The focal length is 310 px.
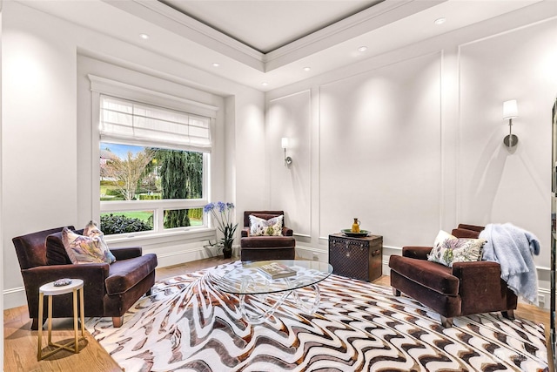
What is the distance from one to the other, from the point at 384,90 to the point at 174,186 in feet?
11.4

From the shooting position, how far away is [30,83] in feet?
10.6

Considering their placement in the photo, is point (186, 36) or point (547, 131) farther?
point (186, 36)

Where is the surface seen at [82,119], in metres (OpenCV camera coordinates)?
(-2.45, -0.83, 3.85)

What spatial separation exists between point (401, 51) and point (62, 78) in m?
4.11

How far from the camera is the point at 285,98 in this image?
5422 millimetres

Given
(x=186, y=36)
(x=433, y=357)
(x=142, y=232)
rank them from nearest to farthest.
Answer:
(x=433, y=357) → (x=186, y=36) → (x=142, y=232)

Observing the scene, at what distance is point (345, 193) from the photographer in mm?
4645

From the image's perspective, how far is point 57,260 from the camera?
273 cm

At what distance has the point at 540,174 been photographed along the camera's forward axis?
10.2 ft

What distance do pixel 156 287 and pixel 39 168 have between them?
5.91 feet

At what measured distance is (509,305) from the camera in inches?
108

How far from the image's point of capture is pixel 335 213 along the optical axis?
475 centimetres

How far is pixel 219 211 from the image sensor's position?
5336mm

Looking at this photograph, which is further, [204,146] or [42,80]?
[204,146]

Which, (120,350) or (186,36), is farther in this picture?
(186,36)

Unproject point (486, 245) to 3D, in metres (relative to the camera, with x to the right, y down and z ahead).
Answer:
(1.92, 0.55, 2.86)

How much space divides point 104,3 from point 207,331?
3.33m

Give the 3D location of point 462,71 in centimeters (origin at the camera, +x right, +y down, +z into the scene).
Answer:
(212, -132, 356)

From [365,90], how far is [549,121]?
2.10 m

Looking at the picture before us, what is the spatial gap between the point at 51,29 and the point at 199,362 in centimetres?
371

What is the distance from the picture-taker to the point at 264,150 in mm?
5773

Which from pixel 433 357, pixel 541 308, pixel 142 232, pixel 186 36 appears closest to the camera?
pixel 433 357
